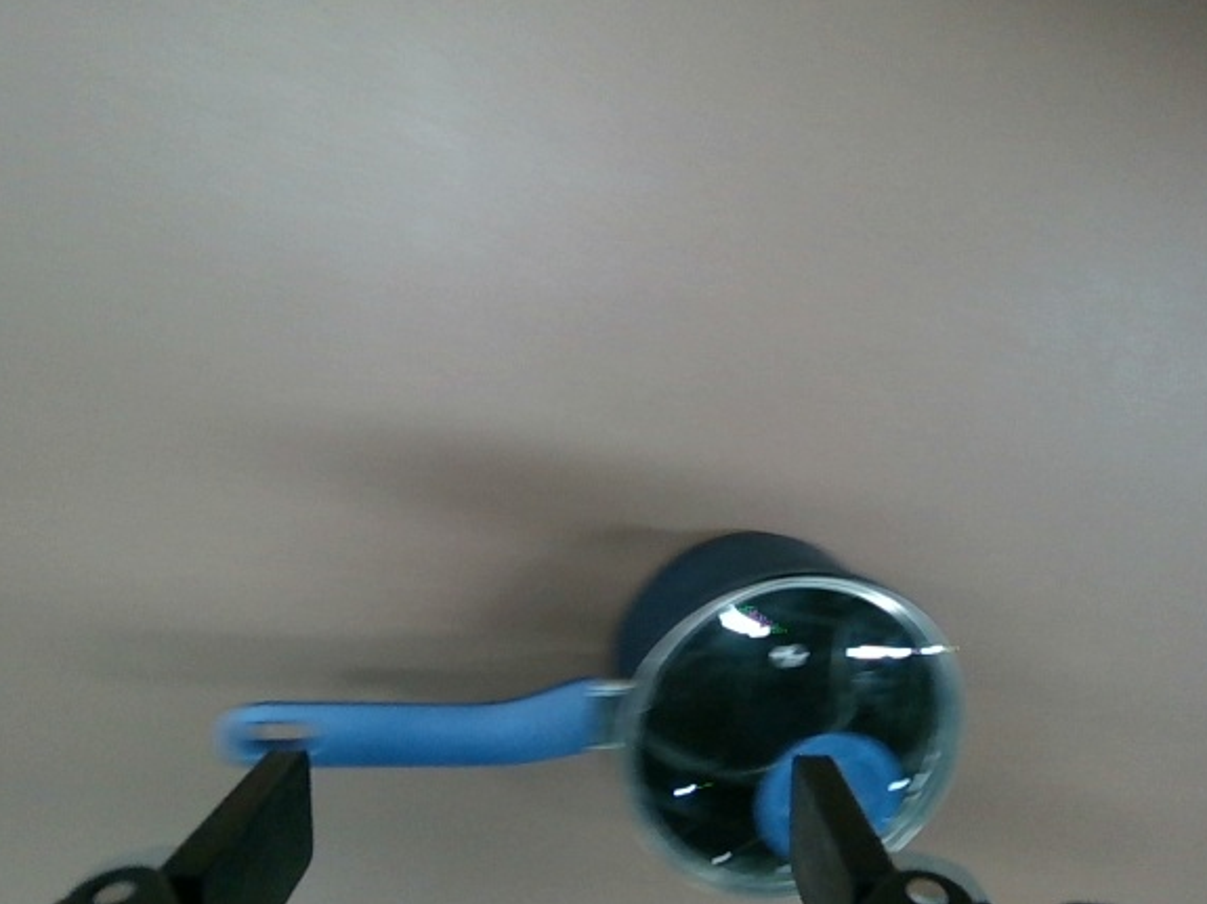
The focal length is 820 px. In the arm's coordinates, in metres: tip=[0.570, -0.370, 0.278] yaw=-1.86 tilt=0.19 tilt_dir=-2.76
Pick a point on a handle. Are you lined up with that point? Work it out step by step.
Handle: at (412, 730)
Where the gripper would land: (520, 455)
Offset right in the image ≈ -0.053 m
Offset up in the image ≈ -0.097 m
Image right, in the arm's axes = (cos(yaw), sin(yaw)) = (cos(-1.86), sin(-1.86)) = (-0.285, -0.958)
Image up, in the arm's axes = (-sin(yaw), cos(yaw)) = (0.958, -0.285)
Move = offset right × image right + offset up × image up = -0.053 × (-0.285, -0.958) + (-0.097) × (0.958, -0.285) = (-0.078, 0.078) m
Goal = tip + move = (0.570, -0.370) + (-0.078, 0.078) = (0.492, -0.292) m
Length of the move = √((-0.078)² + 0.078²) = 0.110 m
Lined up (within 0.02 m)? 0.110 ≥ 0.02, so no
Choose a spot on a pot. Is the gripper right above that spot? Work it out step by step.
Pot: at (708, 577)
Where the gripper would land: (520, 455)
Offset right in the image ≈ 0.091 m
Offset up in the image ≈ -0.055 m
Image right, in the arm's axes = (cos(yaw), sin(yaw)) = (cos(-1.86), sin(-1.86)) = (-0.285, -0.958)
Image up, in the arm's axes = (-sin(yaw), cos(yaw)) = (0.958, -0.285)
Move = offset right × image right + offset up × image up = 0.091 × (-0.285, -0.958) + (-0.055) × (0.958, -0.285) = (-0.079, -0.072) m
Goal = tip + move = (0.570, -0.370) + (-0.079, -0.072) = (0.491, -0.442) m
Length of the move = √((-0.079)² + (-0.072)²) = 0.107 m
Lined up (within 0.02 m)? 0.107 ≥ 0.02, so no
